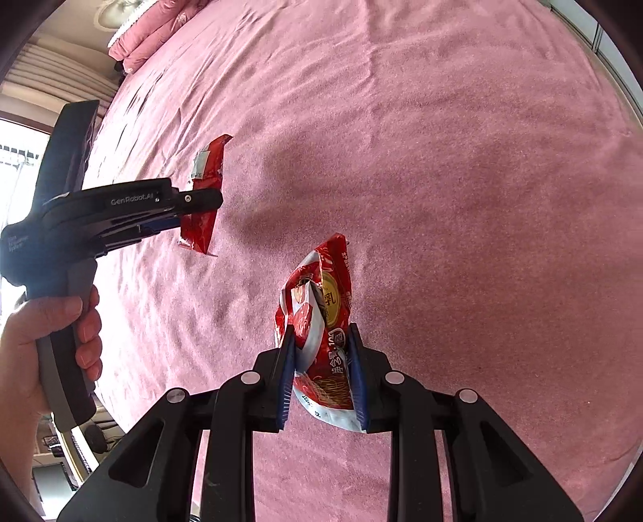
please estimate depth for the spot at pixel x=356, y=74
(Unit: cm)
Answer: 17.8 cm
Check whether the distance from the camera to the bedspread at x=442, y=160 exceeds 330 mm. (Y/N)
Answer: N
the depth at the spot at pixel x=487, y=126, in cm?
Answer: 13.1 cm
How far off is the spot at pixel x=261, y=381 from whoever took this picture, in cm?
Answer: 7.4 cm
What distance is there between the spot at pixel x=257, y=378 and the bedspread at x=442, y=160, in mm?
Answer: 169 mm
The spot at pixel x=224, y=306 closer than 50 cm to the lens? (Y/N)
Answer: Y
